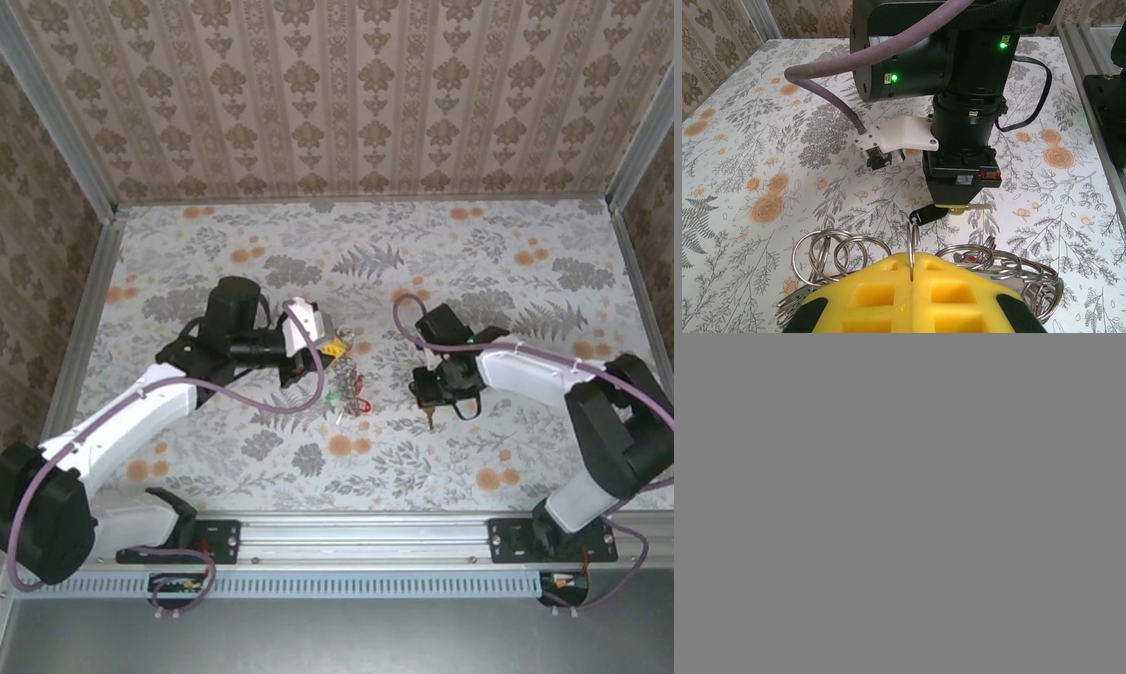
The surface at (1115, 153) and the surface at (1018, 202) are 15.6 cm apart.
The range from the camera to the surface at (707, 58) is 58.8 cm.
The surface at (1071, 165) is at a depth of 35.7 cm.
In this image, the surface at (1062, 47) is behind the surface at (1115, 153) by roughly 18.6 cm.
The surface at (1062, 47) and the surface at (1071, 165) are 31.9 cm apart.
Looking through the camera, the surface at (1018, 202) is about 33.1 cm away.
